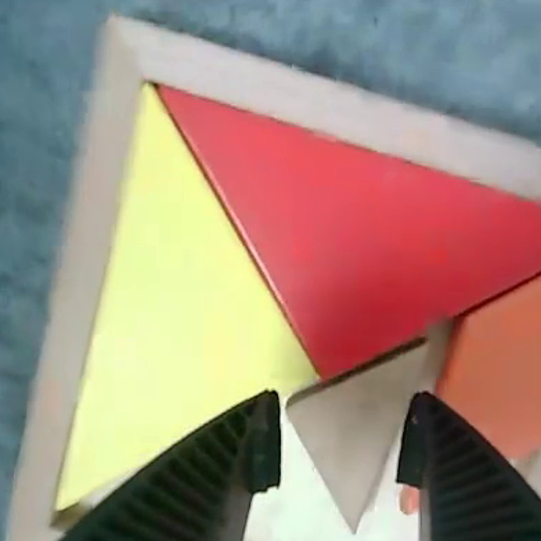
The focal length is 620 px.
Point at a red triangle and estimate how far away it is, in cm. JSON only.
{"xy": [374, 246], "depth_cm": 13.1}
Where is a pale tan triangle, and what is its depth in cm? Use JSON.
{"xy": [346, 419], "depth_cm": 14.2}
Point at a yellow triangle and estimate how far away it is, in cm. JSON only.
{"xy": [193, 334], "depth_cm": 13.8}
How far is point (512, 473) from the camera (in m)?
0.103
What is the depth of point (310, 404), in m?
0.140
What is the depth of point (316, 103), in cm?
12.6
